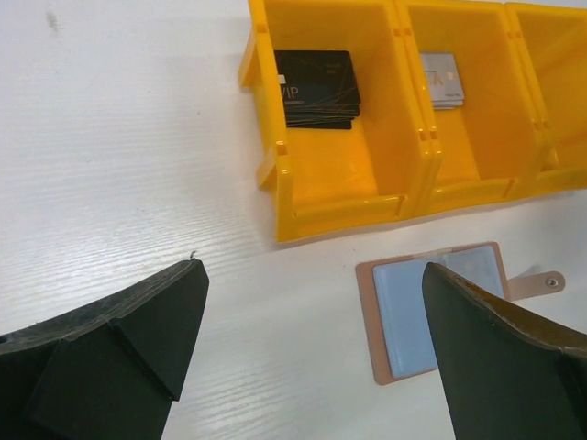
Can you tell how far the point at (135, 418) is from the camera?
About 99 millimetres

what is distance between the point at (380, 54) and the point at (487, 356)
About 294 millimetres

Measure the straight-line distance from the point at (31, 170) to the point at (84, 345).
About 263 millimetres

How much distance separates the camera from the point at (66, 117)?
About 305 millimetres

What is the distance between the camera and the point at (31, 170)?
About 292 millimetres

Between the point at (135, 418) and the point at (66, 117), what's the distance?
About 272 millimetres

